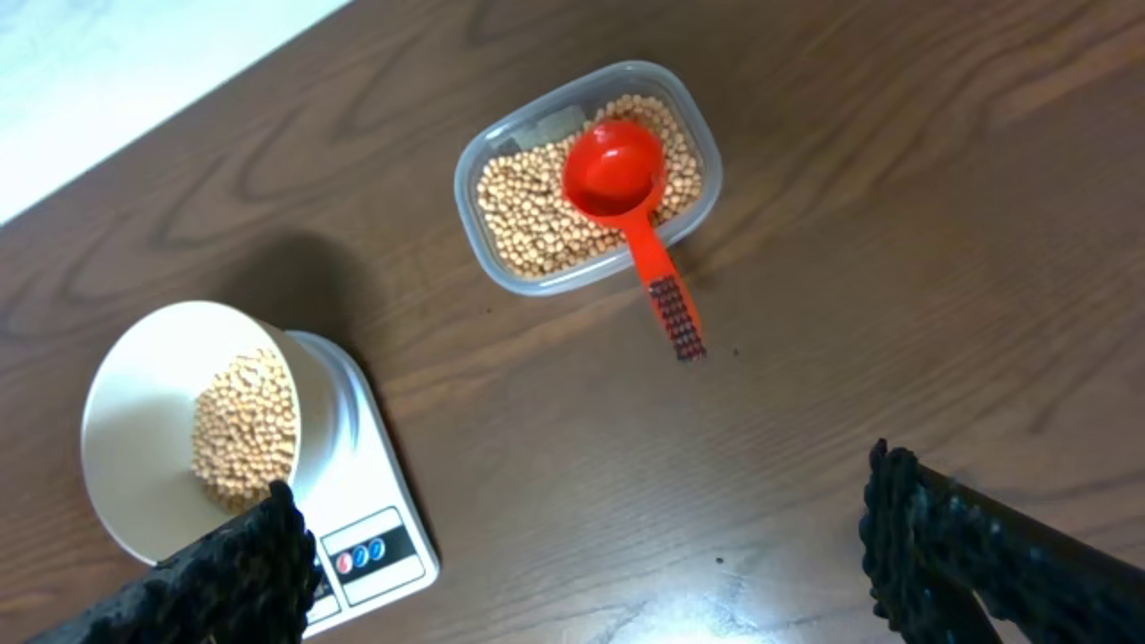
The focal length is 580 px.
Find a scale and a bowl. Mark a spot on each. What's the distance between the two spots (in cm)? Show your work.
Scale: at (376, 557), depth ≈ 41.3 cm
Bowl: at (156, 510), depth ≈ 38.7 cm
Offset in the image plane ≈ 14.6 cm
Depth offset = 41.3 - 38.7 = 2.6 cm
Distance = √(offset in the image plane² + depth offset²) = √(14.6² + 2.6²) = 14.8 cm
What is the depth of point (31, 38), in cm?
41.0
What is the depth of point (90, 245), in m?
0.52
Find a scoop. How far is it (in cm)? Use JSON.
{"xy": [614, 163], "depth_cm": 36.9}
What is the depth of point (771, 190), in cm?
40.1
